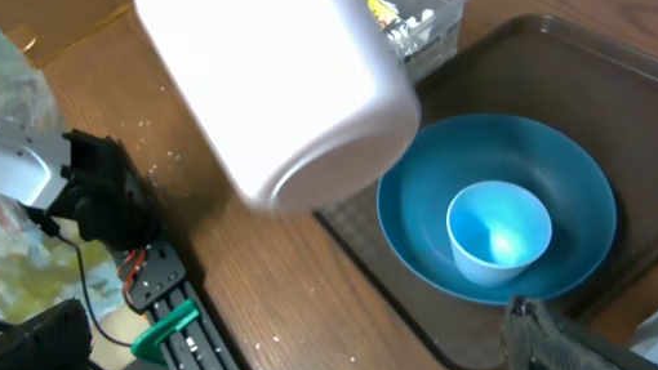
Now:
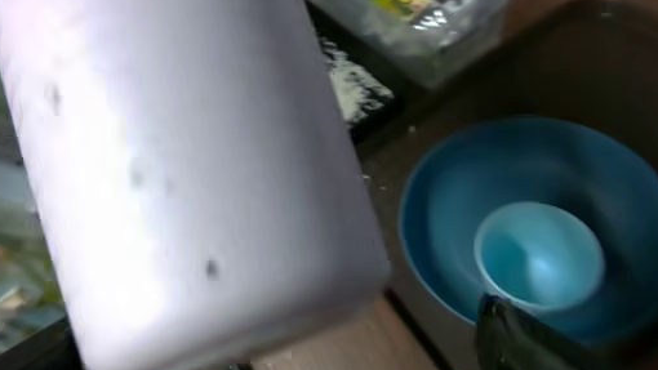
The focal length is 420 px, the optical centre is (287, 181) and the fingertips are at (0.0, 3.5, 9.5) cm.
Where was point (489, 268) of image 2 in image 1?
[457, 237]
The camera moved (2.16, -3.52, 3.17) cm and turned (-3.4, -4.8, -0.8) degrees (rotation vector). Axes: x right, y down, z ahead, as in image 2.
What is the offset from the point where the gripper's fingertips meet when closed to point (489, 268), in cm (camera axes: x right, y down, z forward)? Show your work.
Same point in image 1: (457, 237)
Lens distortion: small
With the camera's turn undone = (457, 237) rotated by (3.4, 4.8, 0.8) degrees = (498, 216)
Parallax in y = 216 - 268 = -52 px
Pixels from centre = 216 - 181 = 35 px
Depth = (focal length × move down - pixels from centre × move ahead) / parallax = (420 × (-3.52) - 35 × 3.17) / (-52) = (-1478.4 - 110.95) / (-52) = -1589.35 / (-52) = 30.6 cm
Right of the camera ≈ 14.8 cm
Down from the camera ≈ 6.5 cm
Offset = (right, down, depth) - fingertips = (14.8, 6.5, 30.6) - (0.0, 3.5, 9.5) = (14.8, 3.0, 21.1) cm
Between the fingers? no
